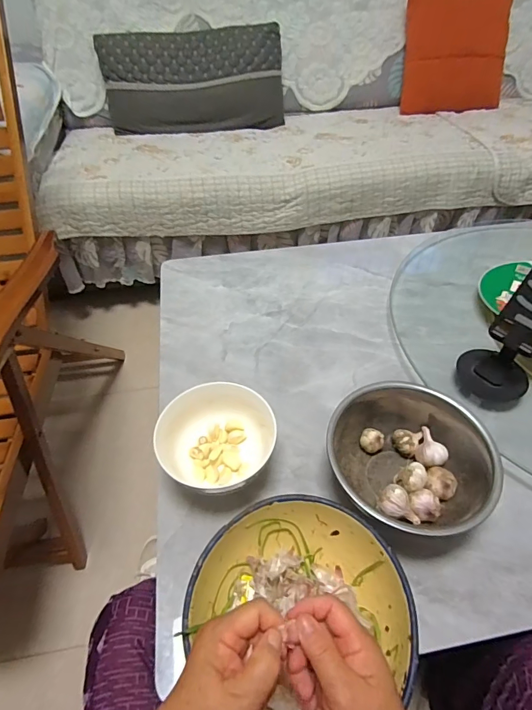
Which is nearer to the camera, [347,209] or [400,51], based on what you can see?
[347,209]

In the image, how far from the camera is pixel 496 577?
42.4cm

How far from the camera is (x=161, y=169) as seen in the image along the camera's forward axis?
3.983ft

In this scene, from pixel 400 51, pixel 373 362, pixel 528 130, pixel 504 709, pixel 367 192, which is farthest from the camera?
pixel 400 51

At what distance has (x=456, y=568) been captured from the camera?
42.9 cm

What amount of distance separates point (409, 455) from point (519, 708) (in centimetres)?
24.6

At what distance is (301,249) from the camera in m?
0.84

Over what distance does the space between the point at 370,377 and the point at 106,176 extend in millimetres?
1020

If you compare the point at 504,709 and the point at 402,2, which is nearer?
the point at 504,709

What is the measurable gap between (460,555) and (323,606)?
0.731 ft

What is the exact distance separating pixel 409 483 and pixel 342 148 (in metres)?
1.18

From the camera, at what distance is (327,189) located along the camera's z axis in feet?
3.91

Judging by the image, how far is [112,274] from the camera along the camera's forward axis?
4.309 ft

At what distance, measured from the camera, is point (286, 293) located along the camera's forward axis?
29.74 inches

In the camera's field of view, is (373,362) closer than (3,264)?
Yes

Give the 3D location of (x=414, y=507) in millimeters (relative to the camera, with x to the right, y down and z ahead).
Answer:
(167, 171, 450)

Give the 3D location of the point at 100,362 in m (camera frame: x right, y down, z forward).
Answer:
(-0.514, 0.023, 1.237)

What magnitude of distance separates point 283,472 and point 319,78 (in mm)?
1658

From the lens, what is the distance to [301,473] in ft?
1.66

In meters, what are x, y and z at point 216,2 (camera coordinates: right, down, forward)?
(-0.184, -1.305, 1.479)

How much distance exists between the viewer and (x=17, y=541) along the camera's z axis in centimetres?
81.6

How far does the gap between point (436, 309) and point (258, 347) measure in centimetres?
32.5

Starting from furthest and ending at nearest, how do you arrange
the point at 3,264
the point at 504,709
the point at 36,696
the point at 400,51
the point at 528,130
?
the point at 400,51 > the point at 528,130 > the point at 3,264 > the point at 36,696 > the point at 504,709
